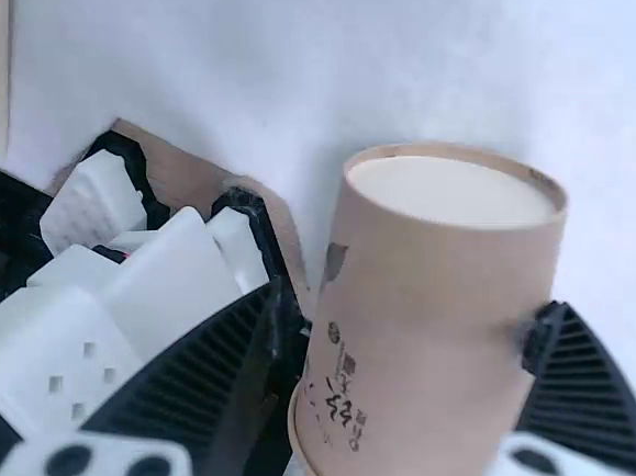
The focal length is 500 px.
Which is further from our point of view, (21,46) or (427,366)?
(21,46)

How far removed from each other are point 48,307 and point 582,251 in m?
0.152

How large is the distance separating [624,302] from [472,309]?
7.5 cm

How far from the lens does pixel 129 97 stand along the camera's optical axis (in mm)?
172

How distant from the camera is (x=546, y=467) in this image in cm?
7.5

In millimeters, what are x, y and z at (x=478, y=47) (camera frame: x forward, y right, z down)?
(131, 42, -50)

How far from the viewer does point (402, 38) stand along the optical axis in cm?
13.5

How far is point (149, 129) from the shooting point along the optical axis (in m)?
0.178

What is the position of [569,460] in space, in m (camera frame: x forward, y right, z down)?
(0.076, 0.037, 0.033)

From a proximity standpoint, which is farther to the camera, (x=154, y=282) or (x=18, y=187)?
(x=18, y=187)

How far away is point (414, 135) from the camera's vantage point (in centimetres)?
14.9

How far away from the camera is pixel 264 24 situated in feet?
0.472

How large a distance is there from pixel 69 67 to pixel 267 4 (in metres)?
0.081

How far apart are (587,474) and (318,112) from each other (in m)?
0.115

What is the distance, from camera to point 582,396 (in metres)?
0.092

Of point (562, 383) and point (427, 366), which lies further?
point (427, 366)

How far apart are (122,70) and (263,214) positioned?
0.225ft

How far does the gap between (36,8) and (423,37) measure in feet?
0.422

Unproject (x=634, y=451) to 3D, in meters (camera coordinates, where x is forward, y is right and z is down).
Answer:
(0.081, 0.050, 0.034)

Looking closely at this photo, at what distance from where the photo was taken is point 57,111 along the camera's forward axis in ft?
0.611

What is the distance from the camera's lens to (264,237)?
18.0 cm

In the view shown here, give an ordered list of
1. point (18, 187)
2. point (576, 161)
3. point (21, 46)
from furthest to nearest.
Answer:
1. point (18, 187)
2. point (21, 46)
3. point (576, 161)

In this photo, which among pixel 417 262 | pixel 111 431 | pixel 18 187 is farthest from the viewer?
pixel 18 187
